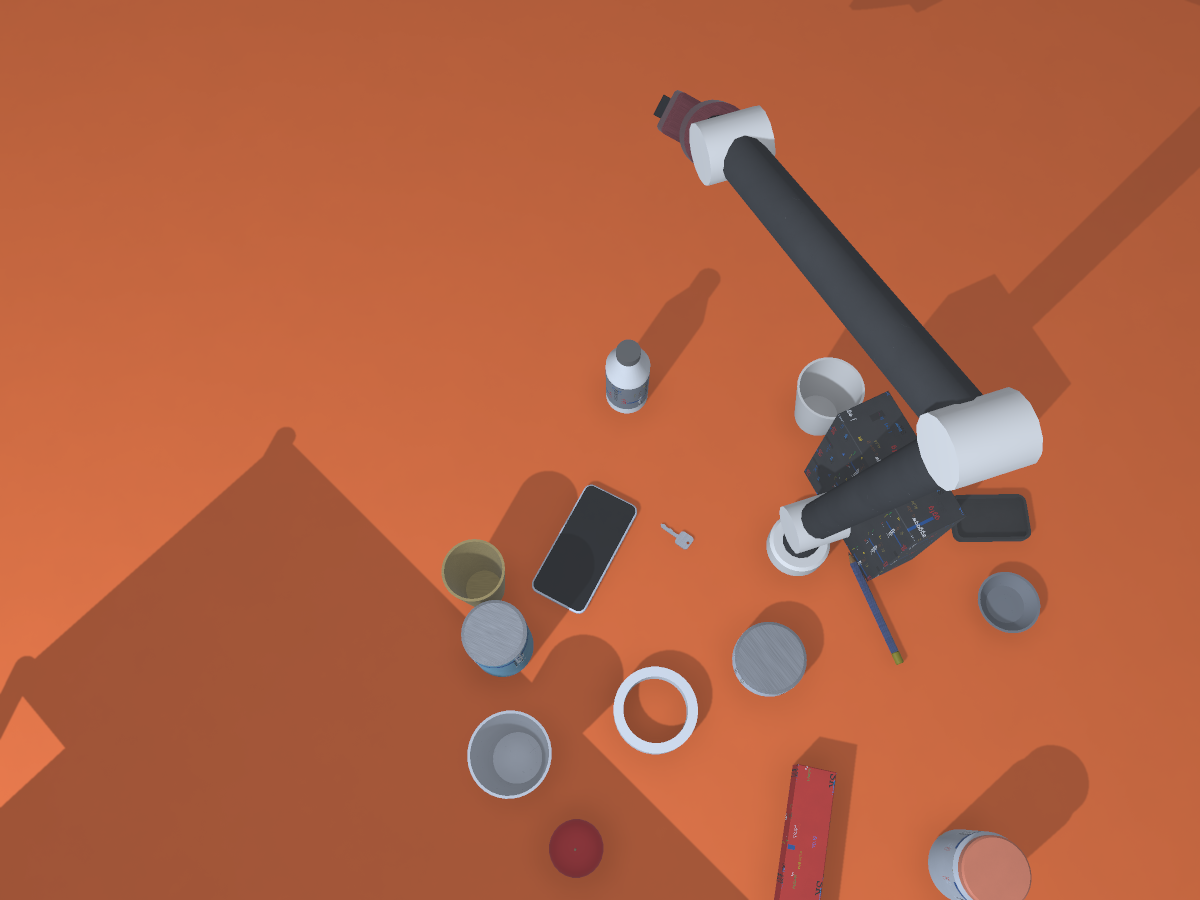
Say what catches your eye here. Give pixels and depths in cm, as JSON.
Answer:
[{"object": "can", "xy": [769, 659], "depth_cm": 115.9}]

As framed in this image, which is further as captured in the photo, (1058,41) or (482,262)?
(1058,41)

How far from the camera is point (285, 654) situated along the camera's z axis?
1202 millimetres

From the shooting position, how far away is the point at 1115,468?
1271mm

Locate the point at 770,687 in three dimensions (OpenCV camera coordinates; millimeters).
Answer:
(199, 277, 1148)

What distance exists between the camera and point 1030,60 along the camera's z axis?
1490 millimetres

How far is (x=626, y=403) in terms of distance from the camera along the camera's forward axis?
1.271 m

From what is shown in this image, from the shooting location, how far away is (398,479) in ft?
4.185

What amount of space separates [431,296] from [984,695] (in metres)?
0.880

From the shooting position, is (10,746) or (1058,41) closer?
(10,746)

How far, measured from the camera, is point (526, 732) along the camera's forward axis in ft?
3.795

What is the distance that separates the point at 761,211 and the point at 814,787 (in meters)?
0.653

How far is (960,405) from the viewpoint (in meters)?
0.672

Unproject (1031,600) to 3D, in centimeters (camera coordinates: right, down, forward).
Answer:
(52.9, 18.4, 120.4)

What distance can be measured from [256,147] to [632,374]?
2.285 ft

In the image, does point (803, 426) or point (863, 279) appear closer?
point (863, 279)

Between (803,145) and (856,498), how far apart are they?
0.738m

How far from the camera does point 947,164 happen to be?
142.9cm
